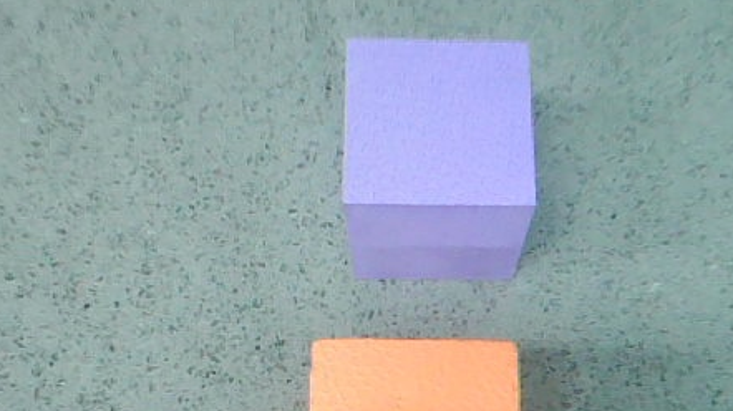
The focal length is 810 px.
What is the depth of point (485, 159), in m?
0.256
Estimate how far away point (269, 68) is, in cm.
33.7
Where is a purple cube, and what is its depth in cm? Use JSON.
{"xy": [438, 181], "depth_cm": 25.3}
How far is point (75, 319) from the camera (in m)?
0.299
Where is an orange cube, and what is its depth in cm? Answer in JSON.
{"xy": [428, 406], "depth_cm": 22.9}
